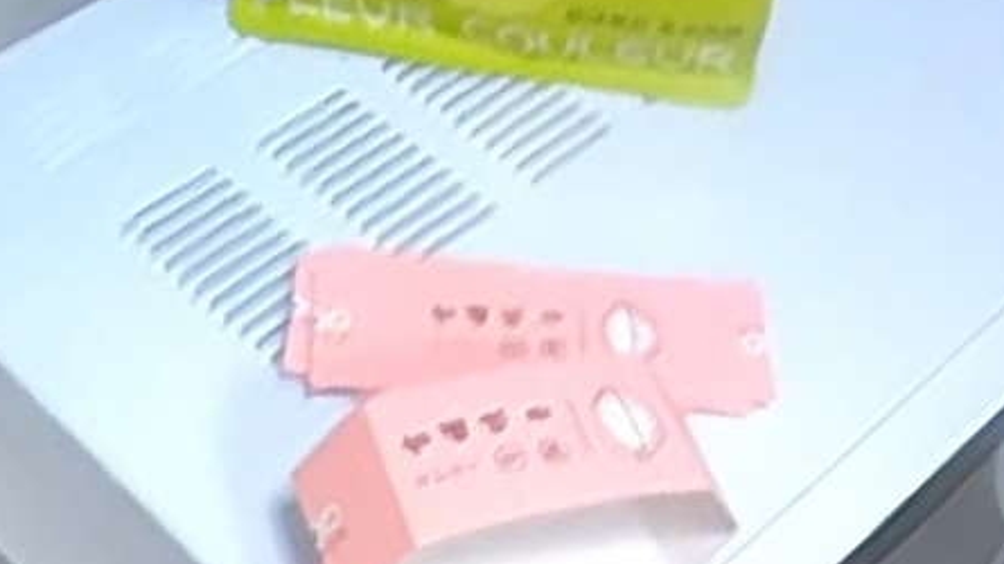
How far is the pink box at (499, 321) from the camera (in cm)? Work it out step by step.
Opposite edges: (287, 320), (772, 360)
True size ≈ 14.2 cm
Size in pixels = √((772 − 287)² + (360 − 320)²) = 487 px
Focal length ≈ 1760 px
Depth = focal length × true size ÷ size in pixels = 1760 × 14.2 ÷ 487 = 51.3 cm
